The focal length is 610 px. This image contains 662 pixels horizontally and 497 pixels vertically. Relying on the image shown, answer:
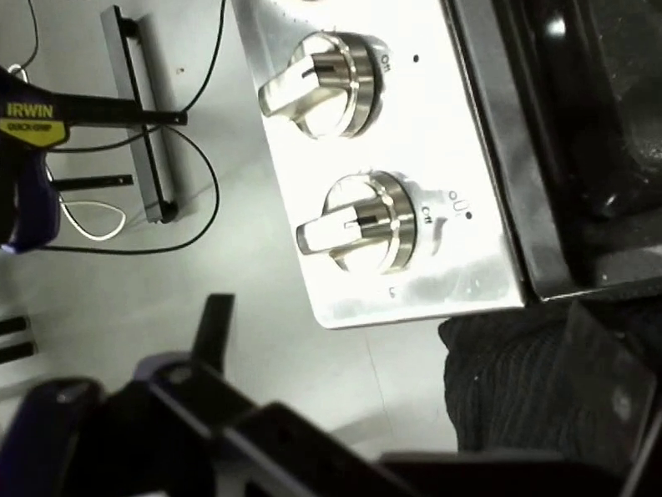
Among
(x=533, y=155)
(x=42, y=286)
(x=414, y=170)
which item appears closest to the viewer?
(x=533, y=155)

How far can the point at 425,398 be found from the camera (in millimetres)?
1403

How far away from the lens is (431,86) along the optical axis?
10.51 inches

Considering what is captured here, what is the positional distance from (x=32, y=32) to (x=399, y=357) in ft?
5.06

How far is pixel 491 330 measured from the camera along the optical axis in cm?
31.1

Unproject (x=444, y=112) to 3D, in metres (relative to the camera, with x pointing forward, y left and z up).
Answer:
(0.264, -0.048, 0.058)

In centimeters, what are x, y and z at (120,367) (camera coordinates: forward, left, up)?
(198.4, 69.8, -39.6)

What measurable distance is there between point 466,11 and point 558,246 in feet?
0.30

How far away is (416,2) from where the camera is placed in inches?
10.40

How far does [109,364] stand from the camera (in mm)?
2010

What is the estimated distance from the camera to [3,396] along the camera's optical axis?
245.8 cm

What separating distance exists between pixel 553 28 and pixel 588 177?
0.07 m

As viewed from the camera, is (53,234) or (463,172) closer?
(463,172)

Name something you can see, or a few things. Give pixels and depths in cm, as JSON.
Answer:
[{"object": "knob", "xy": [371, 225], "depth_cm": 26.9}, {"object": "dark ribbed cloth", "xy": [501, 375], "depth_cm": 29.3}]

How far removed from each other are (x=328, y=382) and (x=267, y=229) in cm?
41.8

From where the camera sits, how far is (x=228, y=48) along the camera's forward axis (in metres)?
1.56

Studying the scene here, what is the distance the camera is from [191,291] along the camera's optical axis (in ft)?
5.76

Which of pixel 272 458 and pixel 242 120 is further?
pixel 242 120
